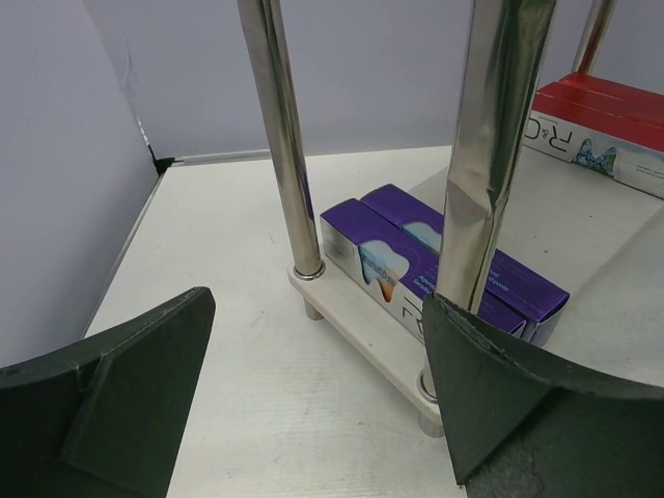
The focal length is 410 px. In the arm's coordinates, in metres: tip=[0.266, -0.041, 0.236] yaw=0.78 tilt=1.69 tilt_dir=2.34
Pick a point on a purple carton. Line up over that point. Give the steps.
Purple carton: at (537, 300)
Where the gripper would land: (350, 493)
Error right in the picture ≈ 0.137 m
Error up in the picture ≈ 0.086 m
Picture right, in the arm's axes = (cos(yaw), sin(yaw)) = (cos(0.78), sin(0.78)) = (0.711, 0.703)
Picture up, in the arm's axes = (-sin(yaw), cos(yaw)) = (-0.703, 0.711)
Move = error right * picture right + error up * picture up = 0.137 * (0.711, 0.703) + 0.086 * (-0.703, 0.711) = (0.037, 0.157) m
Target = tip + move = (0.266, -0.041) + (0.037, 0.157) = (0.303, 0.116) m
Distance to move = sqrt(0.037^2 + 0.157^2) = 0.161 m
Lined up to begin with (within 0.02 m)? 0.161 >= 0.02, so no
